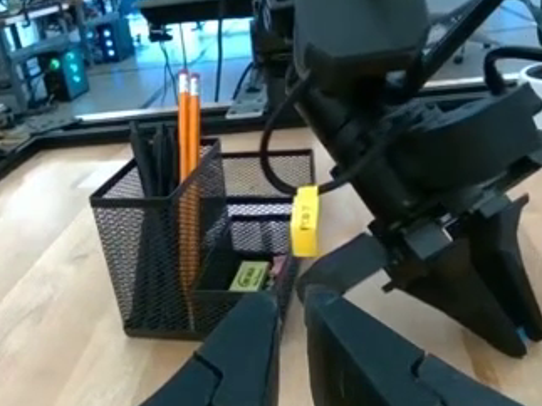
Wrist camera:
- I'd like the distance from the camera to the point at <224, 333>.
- Looking through the camera, the point at <224, 333> is about 3.3 inches away.
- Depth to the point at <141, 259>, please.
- The camera sees the point at <141, 259> at a depth of 13.0 inches.
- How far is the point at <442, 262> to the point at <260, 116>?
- The point at <260, 116> lies at a distance from the point at <442, 262> of about 18.5 inches.
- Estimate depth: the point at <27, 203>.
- The distance from the camera to the point at <27, 203> is 23.5 inches.
